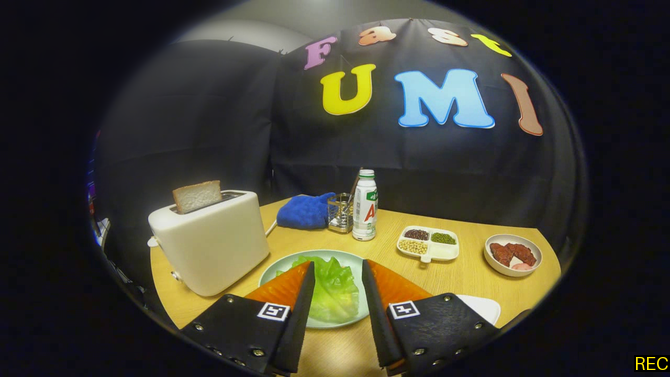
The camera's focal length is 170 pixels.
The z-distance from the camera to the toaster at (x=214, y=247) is 0.200 m.
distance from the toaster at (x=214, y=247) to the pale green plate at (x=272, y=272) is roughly 0.114 m
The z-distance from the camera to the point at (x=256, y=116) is 0.943 m.
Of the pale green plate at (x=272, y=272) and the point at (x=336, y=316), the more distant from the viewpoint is the pale green plate at (x=272, y=272).
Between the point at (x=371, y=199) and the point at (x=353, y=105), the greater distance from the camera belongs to the point at (x=353, y=105).
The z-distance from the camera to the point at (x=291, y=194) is 1.040 m.
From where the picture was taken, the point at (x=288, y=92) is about 0.903 m away.
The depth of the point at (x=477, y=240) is 0.366 m.
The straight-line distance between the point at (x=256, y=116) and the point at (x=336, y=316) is 1.242 m.
